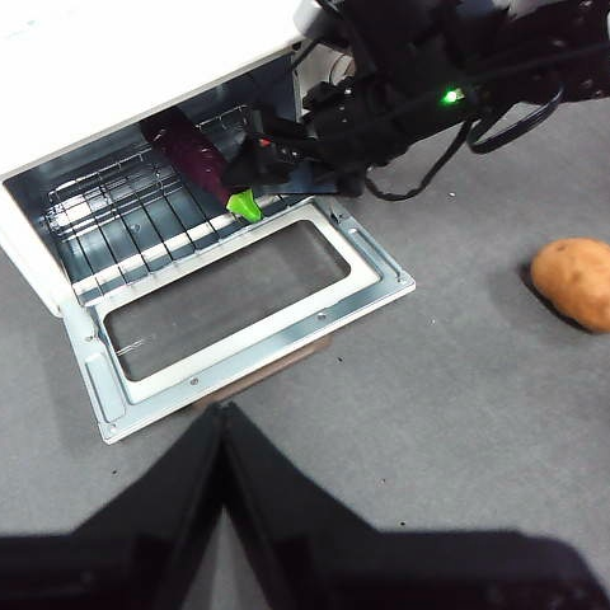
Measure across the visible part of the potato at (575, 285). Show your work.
True span ~ 6.7 cm
Edge pixels: (575, 238), (575, 319)
Span in pixels = 319 - 238 = 81 px
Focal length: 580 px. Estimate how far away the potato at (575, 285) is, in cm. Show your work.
Depth = focal length * true span / span in pixels = 580 * 6.7 / 81 = 48.0 cm
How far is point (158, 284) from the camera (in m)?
0.553
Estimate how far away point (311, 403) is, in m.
0.495
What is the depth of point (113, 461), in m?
0.500
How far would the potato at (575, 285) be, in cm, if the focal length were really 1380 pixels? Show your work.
Depth = focal length * true span / span in pixels = 1380 * 6.7 / 81 = 114.1 cm
